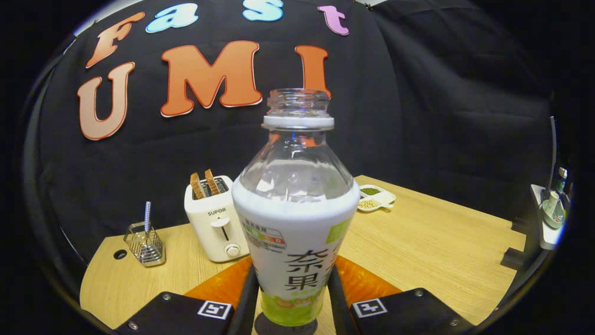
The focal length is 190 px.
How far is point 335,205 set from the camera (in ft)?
0.24

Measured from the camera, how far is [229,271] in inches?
4.19

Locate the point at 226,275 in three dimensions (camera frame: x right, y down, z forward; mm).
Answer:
(-47, 81, 102)

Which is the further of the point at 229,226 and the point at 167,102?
the point at 167,102

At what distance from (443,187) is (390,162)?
1.129ft

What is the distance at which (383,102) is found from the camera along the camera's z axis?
892 millimetres

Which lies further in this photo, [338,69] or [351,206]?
[338,69]

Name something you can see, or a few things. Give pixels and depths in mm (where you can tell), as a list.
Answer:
- orange mat [367, 279]: 93 mm
- small wire rack [145, 246]
- bench [441, 244]: 301 mm
- bottle [293, 232]: 72 mm
- white toaster [214, 224]: 291 mm
- small white dish [378, 197]: 550 mm

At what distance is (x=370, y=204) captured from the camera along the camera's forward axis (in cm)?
51.2

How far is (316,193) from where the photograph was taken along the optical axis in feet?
0.24

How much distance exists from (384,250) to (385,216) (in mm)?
144

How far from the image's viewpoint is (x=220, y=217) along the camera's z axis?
297 millimetres

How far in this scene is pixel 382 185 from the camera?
0.67 meters

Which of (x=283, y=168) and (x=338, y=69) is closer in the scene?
(x=283, y=168)

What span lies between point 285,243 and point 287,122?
0.06 metres

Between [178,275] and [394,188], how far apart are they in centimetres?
69.8

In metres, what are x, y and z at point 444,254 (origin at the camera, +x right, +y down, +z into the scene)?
(0.304, 0.199, 0.267)

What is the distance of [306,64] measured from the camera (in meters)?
0.66
